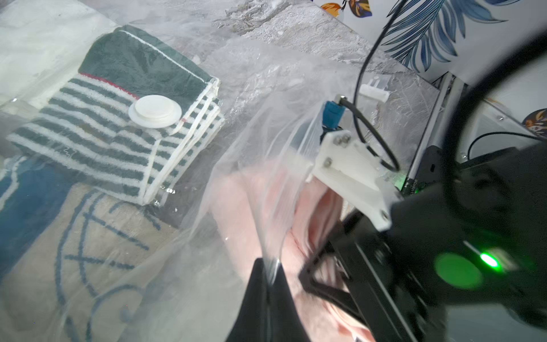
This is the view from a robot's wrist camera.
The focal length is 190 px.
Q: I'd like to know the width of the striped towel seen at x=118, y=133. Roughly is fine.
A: about 8 inches
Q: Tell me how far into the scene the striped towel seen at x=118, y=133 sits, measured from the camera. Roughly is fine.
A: about 10 inches
